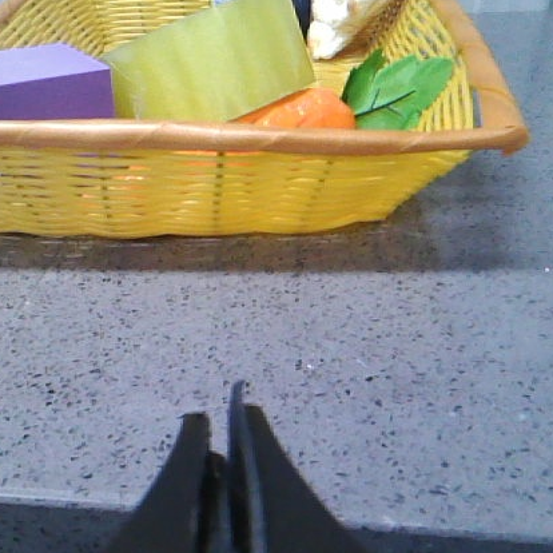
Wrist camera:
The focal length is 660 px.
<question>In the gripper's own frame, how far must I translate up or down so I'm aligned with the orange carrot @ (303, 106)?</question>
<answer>1.5 inches up</answer>
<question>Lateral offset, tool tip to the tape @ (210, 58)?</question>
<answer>0.2 inches to the left</answer>
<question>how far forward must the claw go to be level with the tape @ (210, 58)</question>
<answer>8.6 inches</answer>
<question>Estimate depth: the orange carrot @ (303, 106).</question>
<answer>12.3 inches</answer>
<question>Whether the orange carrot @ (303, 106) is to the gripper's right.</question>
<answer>Yes</answer>
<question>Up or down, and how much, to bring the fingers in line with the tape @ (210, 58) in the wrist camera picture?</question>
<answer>2.4 inches up</answer>
